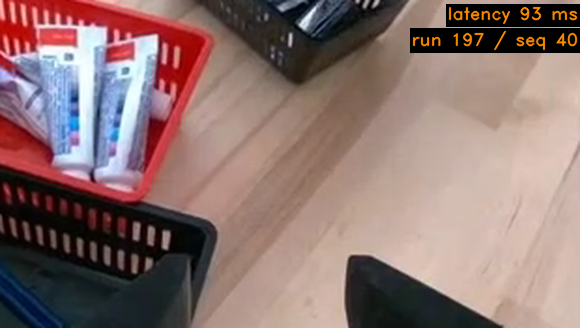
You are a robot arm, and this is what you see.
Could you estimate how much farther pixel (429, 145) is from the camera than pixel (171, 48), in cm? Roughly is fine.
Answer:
5 centimeters
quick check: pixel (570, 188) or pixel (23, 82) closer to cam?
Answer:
pixel (23, 82)
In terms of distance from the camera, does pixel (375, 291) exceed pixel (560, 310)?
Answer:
no
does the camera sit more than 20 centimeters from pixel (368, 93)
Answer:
yes
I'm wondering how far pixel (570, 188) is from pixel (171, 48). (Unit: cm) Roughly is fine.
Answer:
25 centimeters
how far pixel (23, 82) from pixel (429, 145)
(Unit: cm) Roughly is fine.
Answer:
24 centimeters
